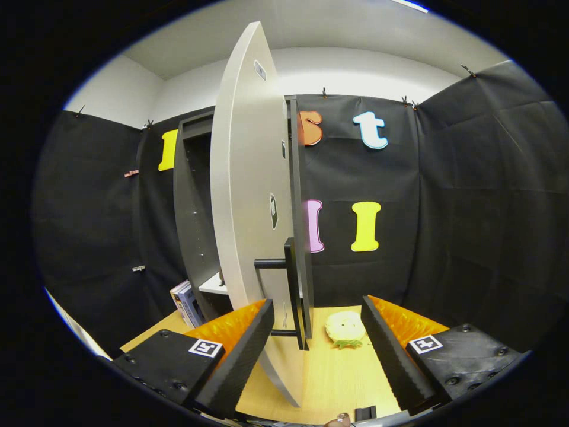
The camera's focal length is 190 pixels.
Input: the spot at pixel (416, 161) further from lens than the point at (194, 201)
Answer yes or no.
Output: yes
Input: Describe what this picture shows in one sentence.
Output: A fisheye view past two orange-and-black gripper fingers shows a dark cabinet with its pale door open, standing on a light wooden surface in front of black curtains decorated with colourful letters.
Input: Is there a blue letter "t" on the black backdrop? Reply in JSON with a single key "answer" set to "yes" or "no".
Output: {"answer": "yes"}
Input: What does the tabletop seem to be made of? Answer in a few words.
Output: Light-coloured wood
